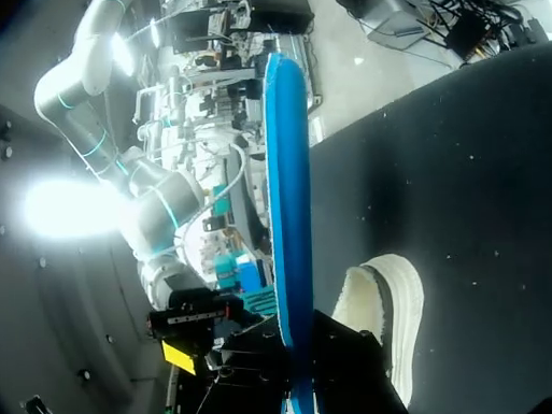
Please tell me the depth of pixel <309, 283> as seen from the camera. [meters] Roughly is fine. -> 0.08 meters
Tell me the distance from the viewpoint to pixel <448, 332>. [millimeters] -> 134 millimeters
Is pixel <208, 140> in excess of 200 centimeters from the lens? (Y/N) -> Y
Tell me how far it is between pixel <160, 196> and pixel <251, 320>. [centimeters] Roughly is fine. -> 26 centimeters
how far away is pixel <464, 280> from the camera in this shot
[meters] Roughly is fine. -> 0.12 meters
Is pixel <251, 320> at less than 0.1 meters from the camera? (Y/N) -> N
